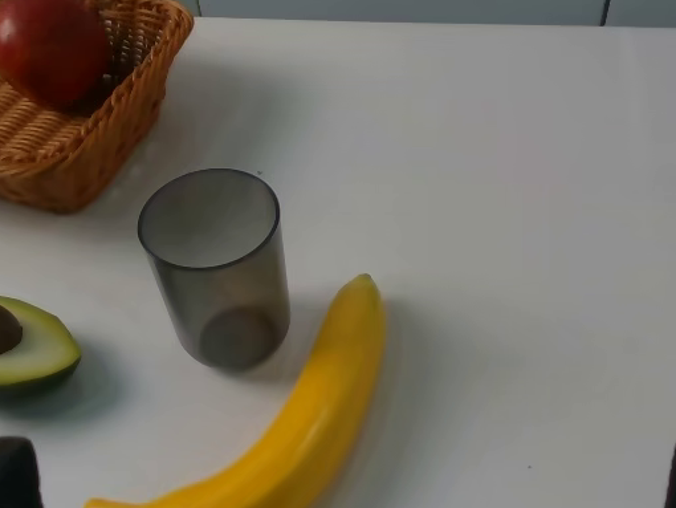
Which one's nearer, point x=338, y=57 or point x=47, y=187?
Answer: point x=47, y=187
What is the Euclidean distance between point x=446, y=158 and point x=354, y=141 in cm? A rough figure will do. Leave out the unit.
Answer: 6
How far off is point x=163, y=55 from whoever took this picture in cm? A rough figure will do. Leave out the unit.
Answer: 54
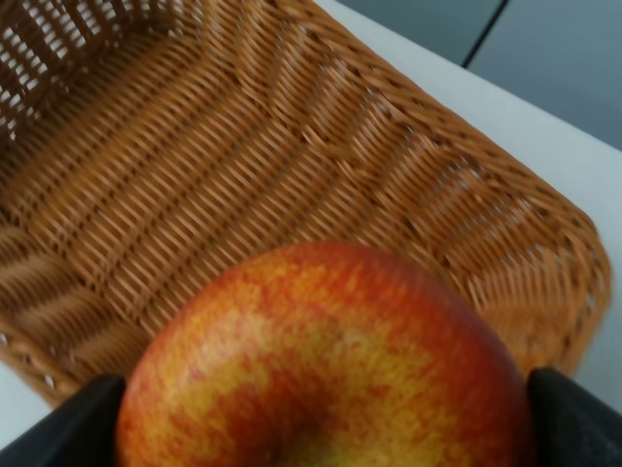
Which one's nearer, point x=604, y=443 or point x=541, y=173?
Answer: point x=604, y=443
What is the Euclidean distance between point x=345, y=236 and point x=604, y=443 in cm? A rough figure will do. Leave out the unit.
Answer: 23
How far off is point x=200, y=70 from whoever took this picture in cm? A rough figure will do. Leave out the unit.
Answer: 33
